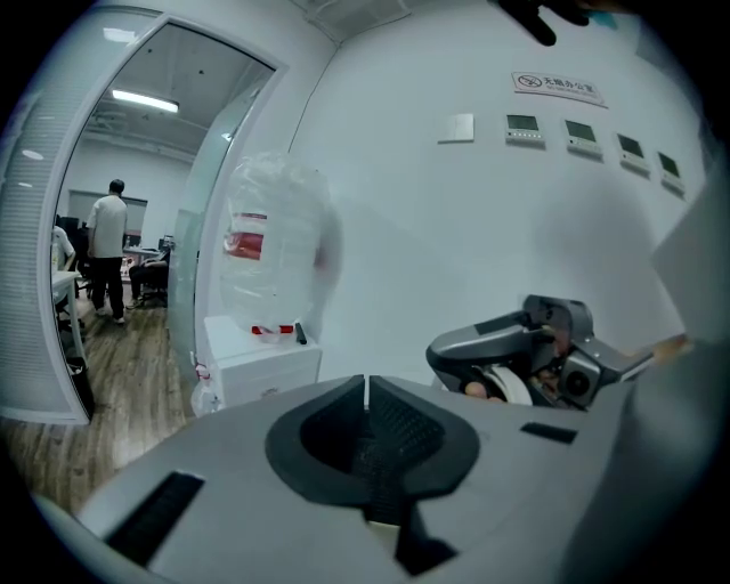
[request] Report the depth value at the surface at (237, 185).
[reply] It's about 11.7 inches away.
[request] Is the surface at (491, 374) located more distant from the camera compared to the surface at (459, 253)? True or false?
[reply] False
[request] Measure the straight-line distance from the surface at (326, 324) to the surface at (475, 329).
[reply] Roughly 16.9 inches in a straight line.
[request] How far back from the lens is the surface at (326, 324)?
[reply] About 19.7 inches.
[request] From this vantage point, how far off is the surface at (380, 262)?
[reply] That's 16.0 inches.
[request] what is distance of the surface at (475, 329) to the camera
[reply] That's 5.0 inches.
